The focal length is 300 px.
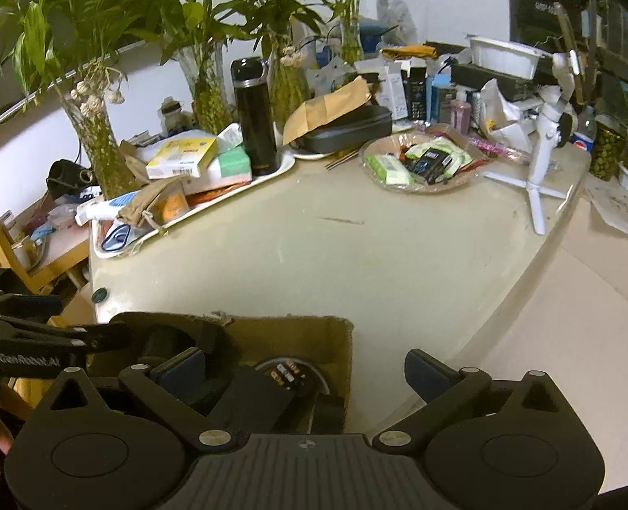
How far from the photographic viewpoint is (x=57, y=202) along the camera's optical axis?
0.672 metres

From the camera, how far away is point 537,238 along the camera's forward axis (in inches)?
15.92

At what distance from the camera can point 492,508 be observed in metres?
0.030

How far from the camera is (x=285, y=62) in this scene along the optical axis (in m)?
0.539

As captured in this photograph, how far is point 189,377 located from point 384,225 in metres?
0.390

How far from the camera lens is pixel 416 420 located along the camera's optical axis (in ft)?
0.197

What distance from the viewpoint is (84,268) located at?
2.487ft

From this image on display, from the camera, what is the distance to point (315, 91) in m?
0.796

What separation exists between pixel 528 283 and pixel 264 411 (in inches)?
15.46

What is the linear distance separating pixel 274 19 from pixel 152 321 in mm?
703

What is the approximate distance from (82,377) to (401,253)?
38.8 cm

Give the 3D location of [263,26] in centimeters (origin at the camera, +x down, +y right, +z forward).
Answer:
(-54.9, -11.4, 57.4)

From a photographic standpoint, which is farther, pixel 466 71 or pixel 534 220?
pixel 466 71

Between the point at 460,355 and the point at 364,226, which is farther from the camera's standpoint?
the point at 364,226

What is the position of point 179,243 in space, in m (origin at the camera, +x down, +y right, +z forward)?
(-0.021, -0.218, 0.467)

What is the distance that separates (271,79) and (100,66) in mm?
485

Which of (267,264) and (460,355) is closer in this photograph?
(460,355)

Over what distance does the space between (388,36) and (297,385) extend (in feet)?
4.788

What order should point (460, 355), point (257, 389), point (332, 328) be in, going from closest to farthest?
point (257, 389)
point (332, 328)
point (460, 355)

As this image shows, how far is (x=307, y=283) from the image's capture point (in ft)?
1.235

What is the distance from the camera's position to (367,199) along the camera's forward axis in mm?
508

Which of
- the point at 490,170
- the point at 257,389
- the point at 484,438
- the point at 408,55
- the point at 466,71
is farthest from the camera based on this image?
the point at 408,55

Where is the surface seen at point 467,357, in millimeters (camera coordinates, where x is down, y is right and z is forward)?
(110, 169, 293)
